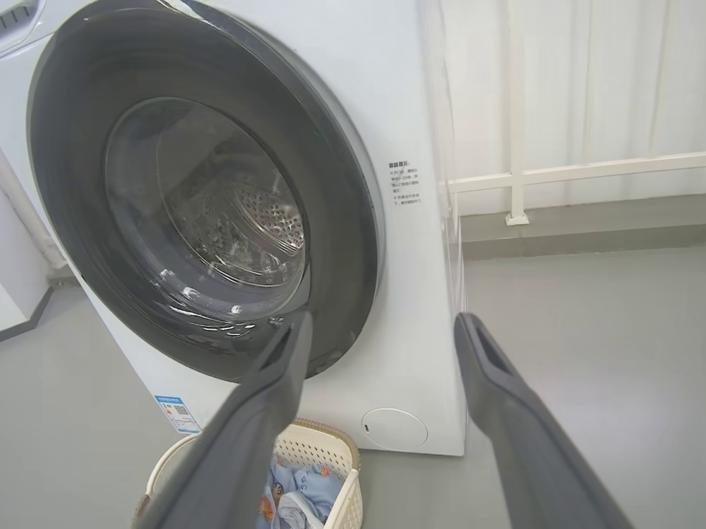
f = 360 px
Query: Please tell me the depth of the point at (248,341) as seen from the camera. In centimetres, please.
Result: 50.4 cm
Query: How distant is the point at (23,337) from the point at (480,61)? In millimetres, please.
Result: 1883 mm
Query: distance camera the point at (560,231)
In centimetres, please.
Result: 109.8 cm
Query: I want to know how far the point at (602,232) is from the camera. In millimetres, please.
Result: 1045 mm
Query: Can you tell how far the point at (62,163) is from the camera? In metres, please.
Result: 0.458 m
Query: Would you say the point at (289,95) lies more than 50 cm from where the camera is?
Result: No
